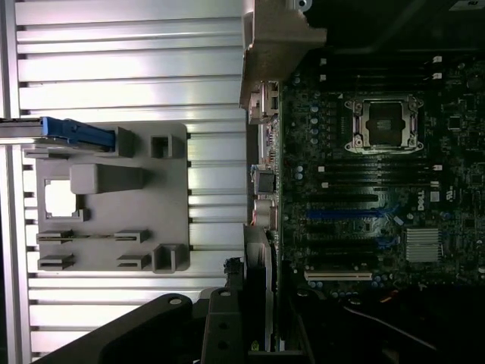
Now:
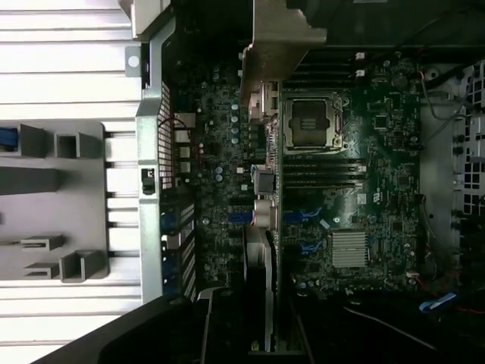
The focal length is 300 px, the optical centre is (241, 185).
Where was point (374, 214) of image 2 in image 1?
[447, 211]
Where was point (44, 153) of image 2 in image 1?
[132, 153]
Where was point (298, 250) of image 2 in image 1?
[373, 245]
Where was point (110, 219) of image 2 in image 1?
[191, 215]
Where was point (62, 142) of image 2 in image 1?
[154, 143]
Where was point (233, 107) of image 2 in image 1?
[312, 109]
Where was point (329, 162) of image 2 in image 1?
[402, 162]
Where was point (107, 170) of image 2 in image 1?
[189, 169]
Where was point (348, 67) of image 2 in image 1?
[424, 71]
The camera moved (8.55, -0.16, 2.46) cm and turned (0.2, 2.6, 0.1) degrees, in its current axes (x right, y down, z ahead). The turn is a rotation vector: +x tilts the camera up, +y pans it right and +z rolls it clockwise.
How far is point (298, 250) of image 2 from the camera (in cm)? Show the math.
Match in image 1: (373, 245)
Lens distortion: small
Corrected for the turn = (373, 245) rotated by (-0.2, -2.6, -0.1) degrees = (357, 245)
Shift in x = 357 − 298 = 59 px
Pixels from centre = 357 − 241 = 116 px
Depth = (focal length × move right − pixels from centre × move ahead) / shift = (300 × 8.55 − 116 × 2.46) / 59 = (2565 − 285.36) / 59 = 2279.64 / 59 = 38.6 cm
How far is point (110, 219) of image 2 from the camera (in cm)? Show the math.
Match in image 1: (191, 215)
Lens distortion: small
Corrected for the turn = (191, 215) rotated by (-0.2, -2.6, -0.1) degrees = (177, 216)
Shift in x = 177 − 110 = 67 px
Pixels from centre = 177 − 241 = -64 px
Depth = (focal length × move right − pixels from centre × move ahead) / shift = (300 × 8.55 − (-64) × 2.46) / 67 = (2565 − (-157.44)) / 67 = 2722.44 / 67 = 40.6 cm
